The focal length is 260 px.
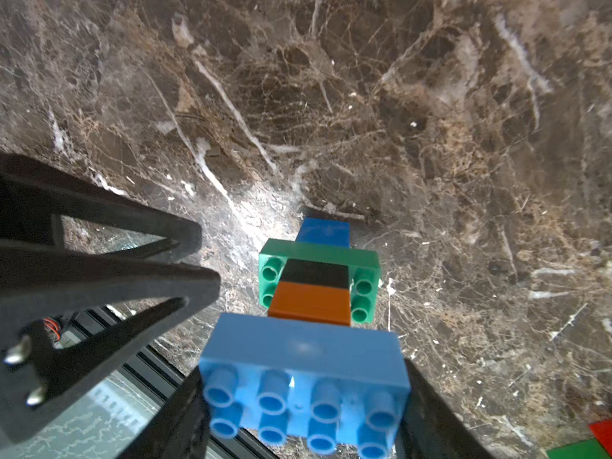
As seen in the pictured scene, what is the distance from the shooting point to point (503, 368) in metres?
0.205

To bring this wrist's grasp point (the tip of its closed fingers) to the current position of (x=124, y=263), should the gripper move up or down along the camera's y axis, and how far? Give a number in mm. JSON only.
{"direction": "up", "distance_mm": 39}

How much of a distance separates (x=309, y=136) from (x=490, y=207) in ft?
0.405

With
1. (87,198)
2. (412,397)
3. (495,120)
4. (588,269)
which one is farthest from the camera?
(588,269)

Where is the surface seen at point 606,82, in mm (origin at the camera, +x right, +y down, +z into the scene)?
(158, -72, 135)

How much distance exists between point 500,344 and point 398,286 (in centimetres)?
9.0

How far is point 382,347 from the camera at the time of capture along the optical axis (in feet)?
0.279

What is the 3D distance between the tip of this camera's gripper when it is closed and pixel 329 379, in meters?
0.022

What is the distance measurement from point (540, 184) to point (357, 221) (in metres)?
0.110

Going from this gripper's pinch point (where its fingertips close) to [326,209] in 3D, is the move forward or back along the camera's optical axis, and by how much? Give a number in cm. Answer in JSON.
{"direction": "forward", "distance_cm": 8.7}

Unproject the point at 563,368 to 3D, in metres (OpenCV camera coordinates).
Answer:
(0.196, 0.099, 0.197)

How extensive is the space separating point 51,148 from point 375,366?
0.272m

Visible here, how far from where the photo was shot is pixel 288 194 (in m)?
0.183

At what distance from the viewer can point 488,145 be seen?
153 mm

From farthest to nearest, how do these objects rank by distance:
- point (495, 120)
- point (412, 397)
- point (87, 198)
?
point (495, 120)
point (87, 198)
point (412, 397)

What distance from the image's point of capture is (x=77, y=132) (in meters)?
0.191

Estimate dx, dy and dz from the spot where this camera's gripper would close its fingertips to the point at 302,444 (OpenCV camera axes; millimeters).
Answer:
(-3, 165, 181)

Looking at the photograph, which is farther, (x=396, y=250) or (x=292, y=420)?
(x=396, y=250)

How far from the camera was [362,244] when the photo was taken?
0.614ft

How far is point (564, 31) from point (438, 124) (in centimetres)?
6.7

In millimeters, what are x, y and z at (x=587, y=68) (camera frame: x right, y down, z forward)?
(147, -78, 135)

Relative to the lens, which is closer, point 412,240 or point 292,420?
point 292,420

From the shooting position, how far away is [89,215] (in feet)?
0.364

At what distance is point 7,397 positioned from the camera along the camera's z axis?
7.7 cm

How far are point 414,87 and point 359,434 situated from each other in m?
0.159

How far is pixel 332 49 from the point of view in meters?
0.148

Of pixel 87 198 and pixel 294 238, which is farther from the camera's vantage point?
pixel 294 238
